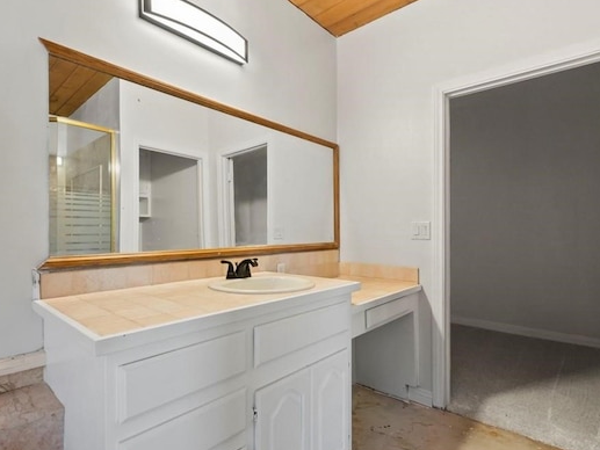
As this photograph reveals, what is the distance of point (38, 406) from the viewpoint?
38.7 inches

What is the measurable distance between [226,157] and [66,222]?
834 mm

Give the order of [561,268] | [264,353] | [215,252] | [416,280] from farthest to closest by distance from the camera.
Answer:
[561,268] → [416,280] → [215,252] → [264,353]

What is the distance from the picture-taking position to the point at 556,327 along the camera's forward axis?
3.44m

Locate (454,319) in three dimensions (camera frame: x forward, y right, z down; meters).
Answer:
(4.06, 1.71, 1.06)

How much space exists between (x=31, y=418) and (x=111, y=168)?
88 centimetres

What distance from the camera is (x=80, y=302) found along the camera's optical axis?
3.67 feet

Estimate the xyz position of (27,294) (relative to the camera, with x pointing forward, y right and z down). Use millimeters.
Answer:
(1106, -922, 233)

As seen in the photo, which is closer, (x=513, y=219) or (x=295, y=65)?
(x=295, y=65)

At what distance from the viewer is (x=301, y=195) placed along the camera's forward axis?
7.46ft

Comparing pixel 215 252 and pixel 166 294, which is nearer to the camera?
pixel 166 294

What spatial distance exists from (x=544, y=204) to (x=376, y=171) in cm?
212

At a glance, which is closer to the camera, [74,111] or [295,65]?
[74,111]

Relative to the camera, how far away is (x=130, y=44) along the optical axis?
1395 millimetres

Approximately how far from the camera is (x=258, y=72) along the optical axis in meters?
1.99

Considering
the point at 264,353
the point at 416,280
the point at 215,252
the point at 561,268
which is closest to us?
the point at 264,353

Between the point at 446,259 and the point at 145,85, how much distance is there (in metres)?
1.85

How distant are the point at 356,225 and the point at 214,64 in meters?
1.37

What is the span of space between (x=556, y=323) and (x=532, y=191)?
1.24 m

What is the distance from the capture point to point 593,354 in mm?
3084

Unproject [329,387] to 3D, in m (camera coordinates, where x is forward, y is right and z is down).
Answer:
(1.41, 0.11, 0.65)

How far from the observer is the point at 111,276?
52.3 inches

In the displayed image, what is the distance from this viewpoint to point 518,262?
3.65m
